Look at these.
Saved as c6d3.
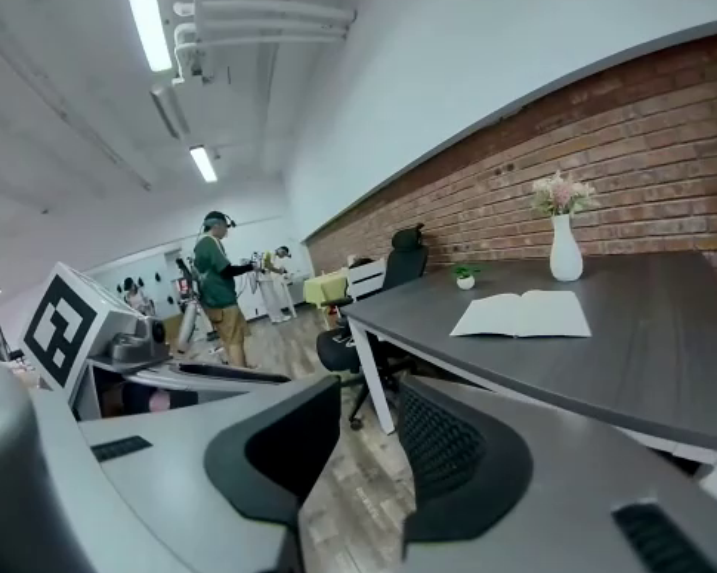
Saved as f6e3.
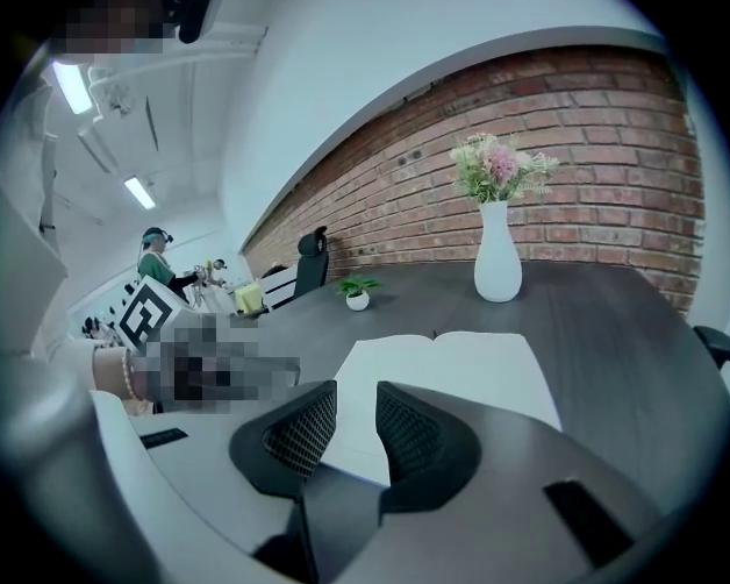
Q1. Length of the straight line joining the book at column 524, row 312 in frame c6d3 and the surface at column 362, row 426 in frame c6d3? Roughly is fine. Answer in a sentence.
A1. Measured point to point, the book at column 524, row 312 in frame c6d3 and the surface at column 362, row 426 in frame c6d3 are 116 centimeters apart.

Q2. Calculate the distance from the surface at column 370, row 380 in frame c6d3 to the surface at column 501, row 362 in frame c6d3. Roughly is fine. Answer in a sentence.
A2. A string stretched from the surface at column 370, row 380 in frame c6d3 to the surface at column 501, row 362 in frame c6d3 would measure 82 centimeters.

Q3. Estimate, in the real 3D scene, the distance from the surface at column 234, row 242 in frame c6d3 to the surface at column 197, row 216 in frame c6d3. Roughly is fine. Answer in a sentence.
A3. Taking depth into account, the surface at column 234, row 242 in frame c6d3 and the surface at column 197, row 216 in frame c6d3 are 100 centimeters apart.

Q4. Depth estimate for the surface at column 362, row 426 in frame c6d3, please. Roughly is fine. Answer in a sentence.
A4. The camera is separated from the surface at column 362, row 426 in frame c6d3 by 124 centimeters.

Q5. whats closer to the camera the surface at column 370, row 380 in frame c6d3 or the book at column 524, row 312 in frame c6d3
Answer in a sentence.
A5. Between the surface at column 370, row 380 in frame c6d3 and the book at column 524, row 312 in frame c6d3, the one that comes first in depth is the book at column 524, row 312 in frame c6d3.

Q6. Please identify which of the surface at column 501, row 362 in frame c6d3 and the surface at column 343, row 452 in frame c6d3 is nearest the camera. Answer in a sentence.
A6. Weighing the surface at column 501, row 362 in frame c6d3 against the surface at column 343, row 452 in frame c6d3 for camera distance, the nearer is the surface at column 501, row 362 in frame c6d3.

